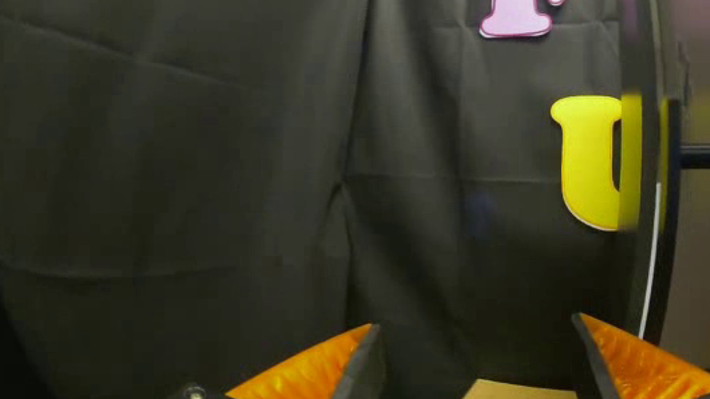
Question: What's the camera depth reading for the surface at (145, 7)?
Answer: It's about 0.751 metres away.

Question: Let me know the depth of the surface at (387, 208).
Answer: It's roughly 1.249 metres from the lens.

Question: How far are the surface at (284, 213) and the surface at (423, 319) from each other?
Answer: Estimated: 0.517 metres.

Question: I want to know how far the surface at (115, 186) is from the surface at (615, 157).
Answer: Just about 1.077 metres.

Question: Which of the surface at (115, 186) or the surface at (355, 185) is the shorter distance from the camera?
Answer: Should be the surface at (115, 186).

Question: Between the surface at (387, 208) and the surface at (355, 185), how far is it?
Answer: Close to 0.133 metres.

